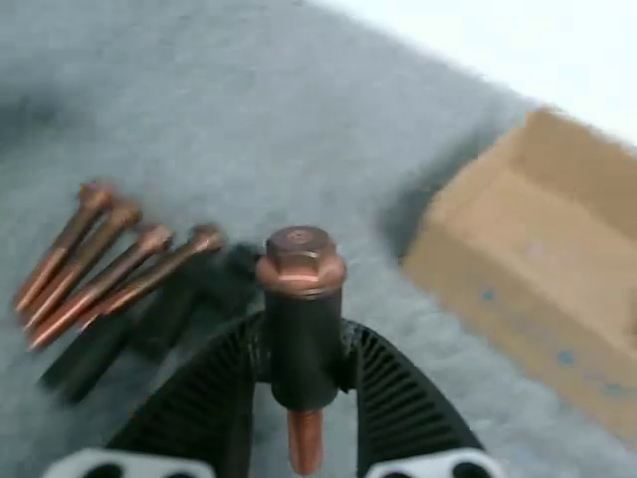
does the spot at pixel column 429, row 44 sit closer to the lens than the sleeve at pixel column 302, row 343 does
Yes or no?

no

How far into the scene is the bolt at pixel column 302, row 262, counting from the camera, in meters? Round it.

It's roughly 0.10 meters from the lens.

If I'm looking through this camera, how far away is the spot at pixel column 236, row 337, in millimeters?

About 111 millimeters from the camera.

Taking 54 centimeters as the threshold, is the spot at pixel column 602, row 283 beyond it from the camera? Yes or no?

no

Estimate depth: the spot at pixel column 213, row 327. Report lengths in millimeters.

That's 219 millimeters.

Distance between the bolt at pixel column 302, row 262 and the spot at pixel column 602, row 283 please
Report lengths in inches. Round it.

I get 10 inches.

